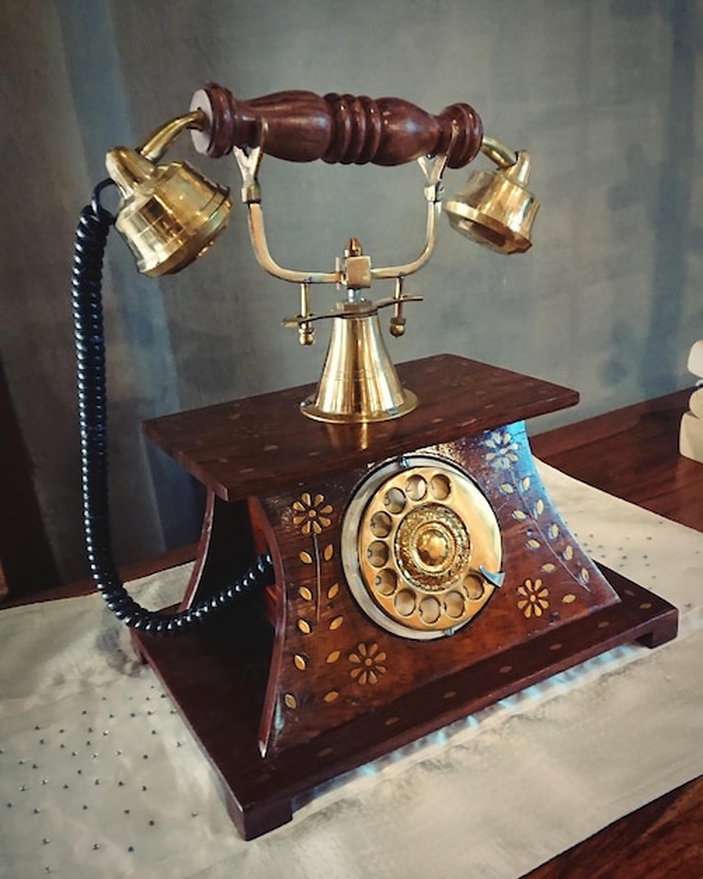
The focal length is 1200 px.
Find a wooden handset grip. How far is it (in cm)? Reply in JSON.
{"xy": [336, 128], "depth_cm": 49.6}
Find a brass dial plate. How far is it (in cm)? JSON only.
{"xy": [421, 548], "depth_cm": 53.7}
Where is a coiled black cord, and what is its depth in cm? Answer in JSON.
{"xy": [97, 441], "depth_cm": 55.1}
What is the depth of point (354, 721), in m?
0.52
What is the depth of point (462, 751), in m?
0.53
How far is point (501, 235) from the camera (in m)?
0.55
